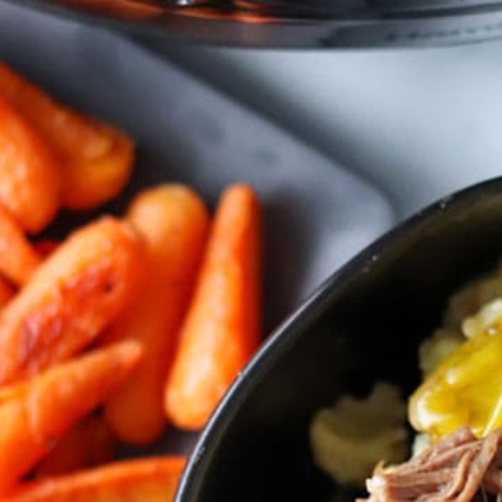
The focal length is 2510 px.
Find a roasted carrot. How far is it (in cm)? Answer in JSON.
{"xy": [156, 303], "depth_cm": 55.3}
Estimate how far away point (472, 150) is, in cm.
54.3
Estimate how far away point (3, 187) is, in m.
0.54
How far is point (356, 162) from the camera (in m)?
0.55
